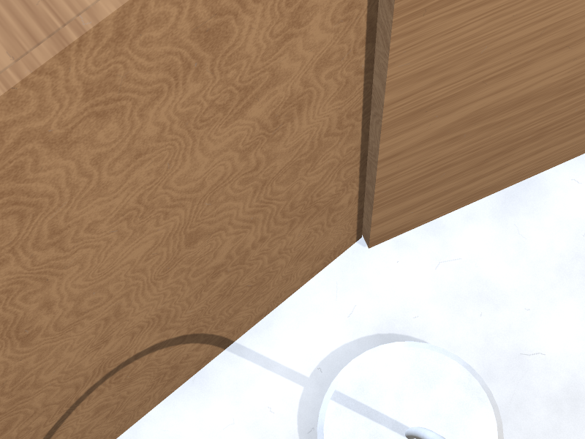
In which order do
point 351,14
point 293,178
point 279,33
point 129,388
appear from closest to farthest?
1. point 279,33
2. point 351,14
3. point 293,178
4. point 129,388

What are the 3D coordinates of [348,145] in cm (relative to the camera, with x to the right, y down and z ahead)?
(3.1, -4.1, 50.0)

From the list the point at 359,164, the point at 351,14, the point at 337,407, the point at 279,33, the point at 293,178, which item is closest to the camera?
the point at 279,33

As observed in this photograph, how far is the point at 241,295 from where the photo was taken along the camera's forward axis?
24.01 inches

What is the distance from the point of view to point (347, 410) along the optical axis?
680 millimetres

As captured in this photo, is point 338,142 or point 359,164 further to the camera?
point 359,164

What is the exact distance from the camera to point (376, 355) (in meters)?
0.690

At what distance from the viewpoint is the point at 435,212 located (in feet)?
2.326

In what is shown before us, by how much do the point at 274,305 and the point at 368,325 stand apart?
0.247ft

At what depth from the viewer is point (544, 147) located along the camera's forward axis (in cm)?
66.3

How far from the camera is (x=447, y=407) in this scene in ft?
2.220

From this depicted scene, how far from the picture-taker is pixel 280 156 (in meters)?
0.436

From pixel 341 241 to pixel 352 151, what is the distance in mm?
183

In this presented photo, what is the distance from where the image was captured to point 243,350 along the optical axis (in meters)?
0.715

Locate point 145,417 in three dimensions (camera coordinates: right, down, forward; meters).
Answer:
(-0.114, 0.153, 0.705)

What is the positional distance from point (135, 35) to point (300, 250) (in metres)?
0.370

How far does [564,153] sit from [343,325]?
0.717 feet

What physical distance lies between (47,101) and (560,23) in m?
0.279

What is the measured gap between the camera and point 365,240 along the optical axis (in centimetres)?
72.7

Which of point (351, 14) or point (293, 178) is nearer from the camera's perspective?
point (351, 14)

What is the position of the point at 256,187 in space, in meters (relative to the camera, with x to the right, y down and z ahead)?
(-0.018, -0.016, 0.449)

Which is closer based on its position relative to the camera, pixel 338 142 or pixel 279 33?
pixel 279 33

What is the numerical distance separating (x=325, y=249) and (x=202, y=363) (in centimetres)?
13.0
